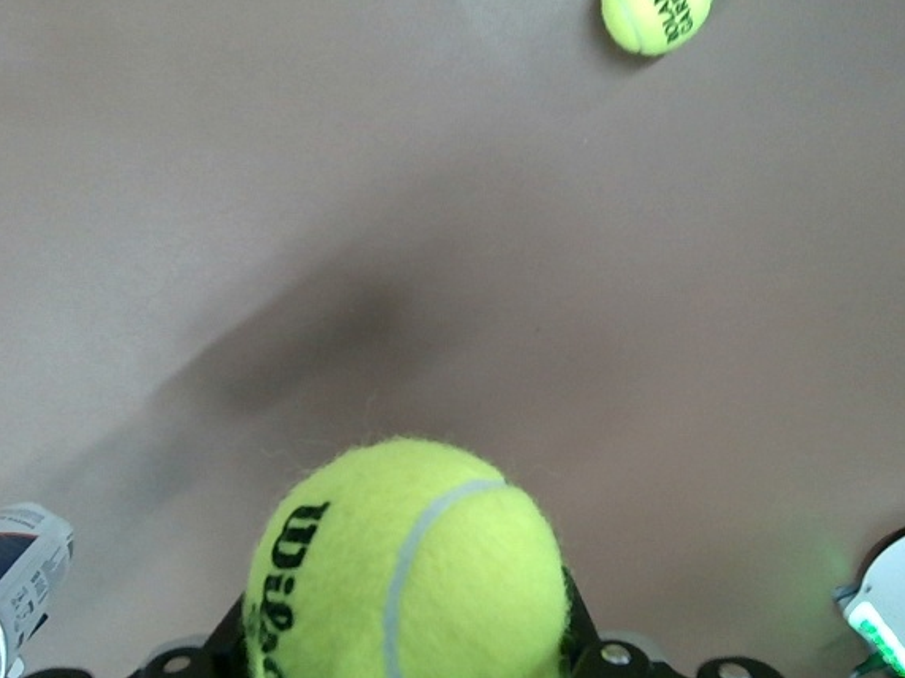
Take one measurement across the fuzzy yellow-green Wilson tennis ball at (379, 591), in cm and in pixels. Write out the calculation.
True size ~ 6.6 cm
Edge pixels: (246, 591), (566, 591)
Apparent size = 566 - 246 = 320 px
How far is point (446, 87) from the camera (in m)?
0.444
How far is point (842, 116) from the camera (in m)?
0.443
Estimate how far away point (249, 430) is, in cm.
57.5
